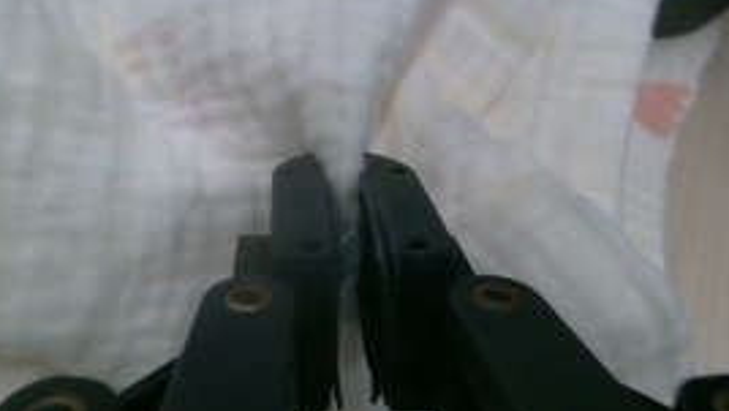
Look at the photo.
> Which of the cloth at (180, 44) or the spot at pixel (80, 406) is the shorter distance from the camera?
spot at pixel (80, 406)
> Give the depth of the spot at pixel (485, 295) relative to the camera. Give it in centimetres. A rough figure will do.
7
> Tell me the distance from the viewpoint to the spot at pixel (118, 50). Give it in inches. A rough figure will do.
4
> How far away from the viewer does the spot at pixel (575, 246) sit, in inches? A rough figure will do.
4
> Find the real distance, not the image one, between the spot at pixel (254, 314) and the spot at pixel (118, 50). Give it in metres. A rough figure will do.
0.07
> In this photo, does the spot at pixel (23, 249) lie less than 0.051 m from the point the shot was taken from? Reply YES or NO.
NO
